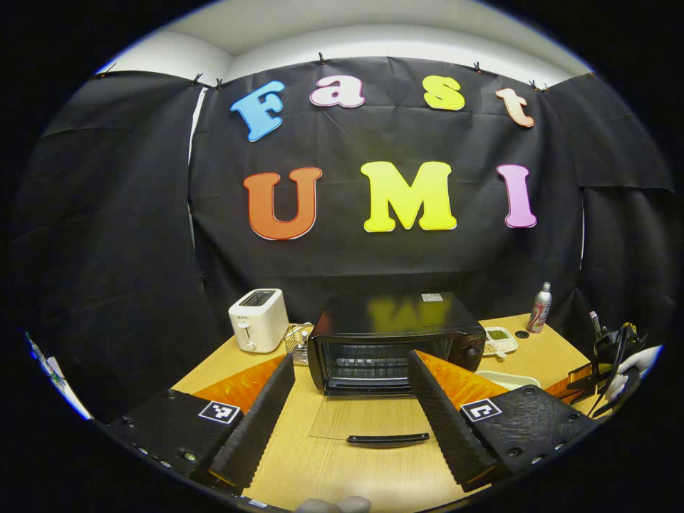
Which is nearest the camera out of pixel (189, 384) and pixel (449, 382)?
Pixel (449, 382).
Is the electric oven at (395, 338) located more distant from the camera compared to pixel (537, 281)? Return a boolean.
False
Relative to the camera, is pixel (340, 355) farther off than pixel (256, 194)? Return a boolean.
False
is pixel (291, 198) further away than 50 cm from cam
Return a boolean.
True
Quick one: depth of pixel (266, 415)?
Roughly 7.9 cm.
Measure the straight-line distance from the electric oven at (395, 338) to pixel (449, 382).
Roughly 25.8 cm.
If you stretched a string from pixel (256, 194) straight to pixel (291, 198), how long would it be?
Roughly 13.8 cm.
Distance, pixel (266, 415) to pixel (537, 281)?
Roughly 102.0 cm.
